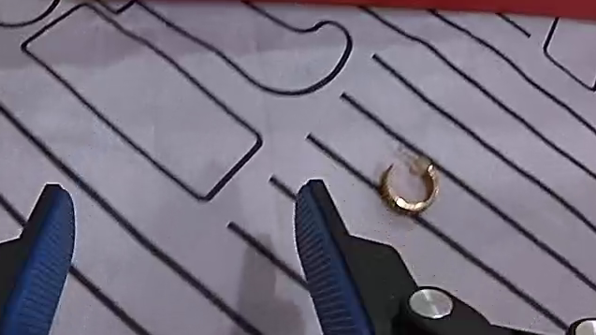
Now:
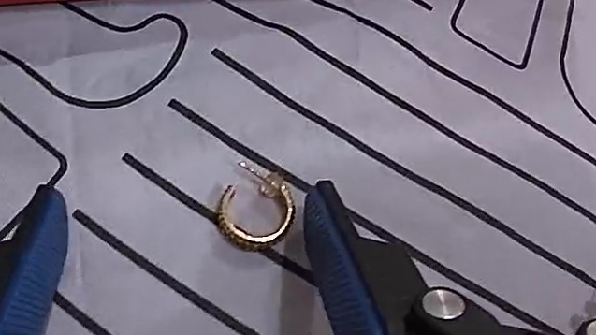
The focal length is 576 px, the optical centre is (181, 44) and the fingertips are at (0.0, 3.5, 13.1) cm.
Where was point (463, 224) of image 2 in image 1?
[552, 208]
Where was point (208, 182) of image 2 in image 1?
[372, 161]
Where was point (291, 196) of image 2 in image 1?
[434, 176]
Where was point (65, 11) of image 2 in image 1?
[248, 10]
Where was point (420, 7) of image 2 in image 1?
[521, 34]
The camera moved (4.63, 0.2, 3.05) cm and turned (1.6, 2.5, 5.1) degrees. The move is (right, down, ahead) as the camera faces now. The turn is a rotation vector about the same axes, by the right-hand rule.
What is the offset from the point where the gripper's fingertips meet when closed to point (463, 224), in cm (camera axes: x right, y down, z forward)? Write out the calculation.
Same point in image 1: (552, 208)
Lens distortion: too large to triangulate
Estimated depth ≈ 12.6 cm
Right of the camera ≈ 7.0 cm
Down from the camera ≈ 4.5 cm
Offset = (right, down, depth) − fingertips = (7.0, 4.5, 12.6) − (0.0, 3.5, 13.1) = (7.0, 1.0, -0.5) cm
Between the fingers? no
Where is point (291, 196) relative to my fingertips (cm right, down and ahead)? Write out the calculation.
Same point in image 1: (434, 176)
Lens distortion: too large to triangulate
Estimated depth ≈ 13.0 cm
Right of the camera ≈ 2.6 cm
Down from the camera ≈ 3.6 cm
Offset = (right, down, depth) − fingertips = (2.6, 3.6, 13.0) − (0.0, 3.5, 13.1) = (2.6, 0.1, -0.1) cm
Between the fingers? maybe
